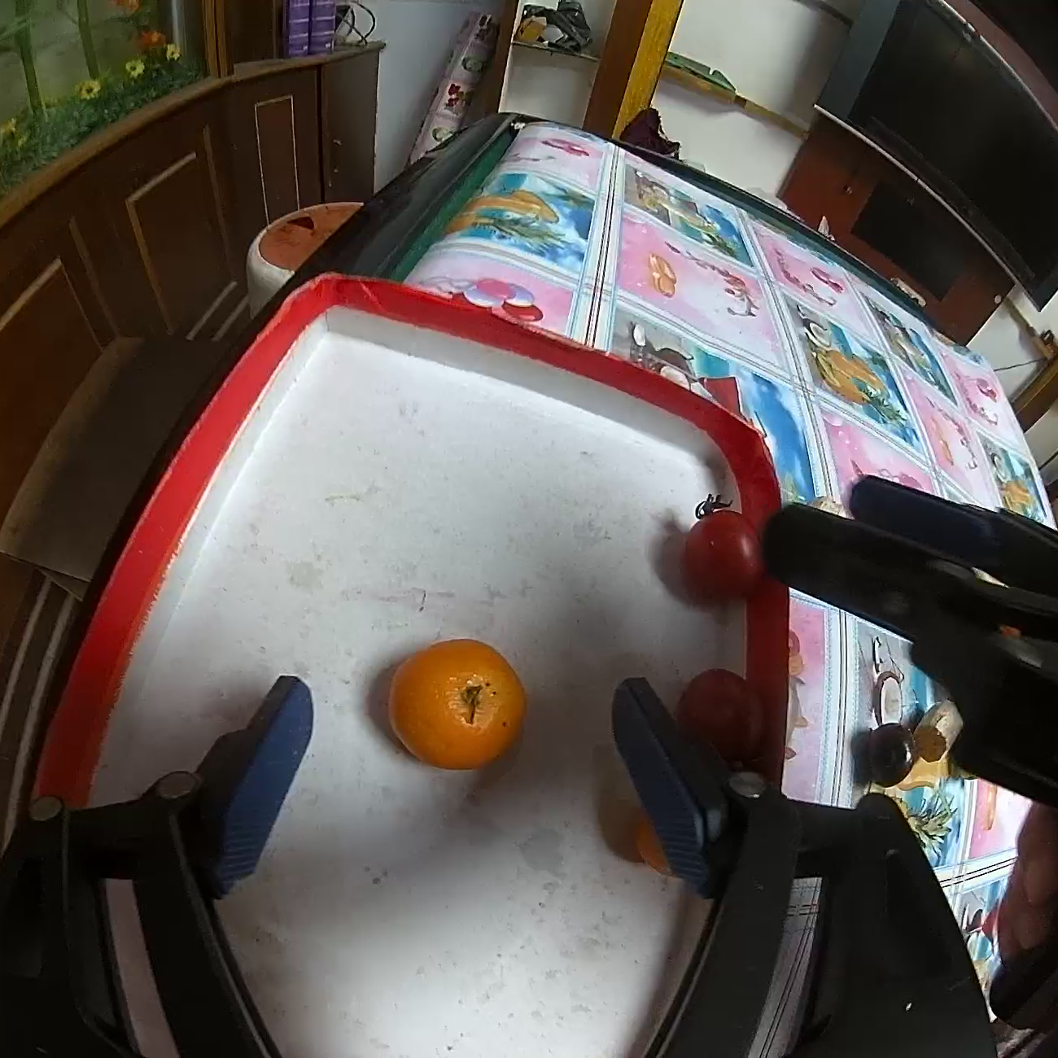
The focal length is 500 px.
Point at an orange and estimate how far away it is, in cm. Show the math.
Pixel: (456, 703)
Opposite edges: (399, 738), (514, 673)
Span in pixels = sqrt((514 - 399)**2 + (738 - 673)**2) = 132 px
Real span ~ 3.3 cm
Depth = focal length * real span / span in pixels = 500 * 3.3 / 132 = 12.5 cm
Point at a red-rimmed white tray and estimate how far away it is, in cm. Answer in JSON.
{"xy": [411, 468], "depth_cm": 17.2}
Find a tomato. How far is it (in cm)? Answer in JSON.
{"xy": [719, 710], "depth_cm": 13.0}
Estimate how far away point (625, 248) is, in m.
0.274
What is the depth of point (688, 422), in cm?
19.1
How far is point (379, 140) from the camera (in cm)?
118.4
